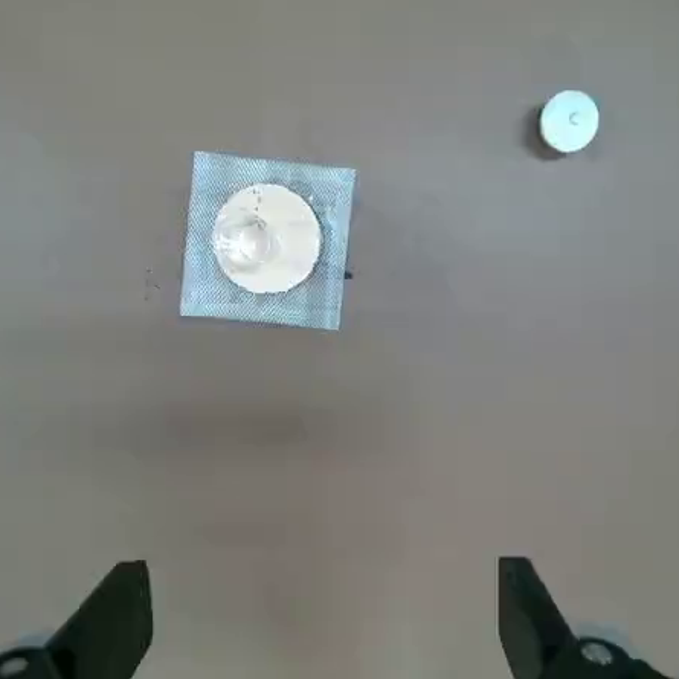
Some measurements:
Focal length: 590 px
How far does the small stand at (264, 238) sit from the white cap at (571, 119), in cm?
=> 29.5 cm
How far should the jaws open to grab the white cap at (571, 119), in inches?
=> 2.0 in
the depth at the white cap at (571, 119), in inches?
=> 20.5 in
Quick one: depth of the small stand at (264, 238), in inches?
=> 17.9 in
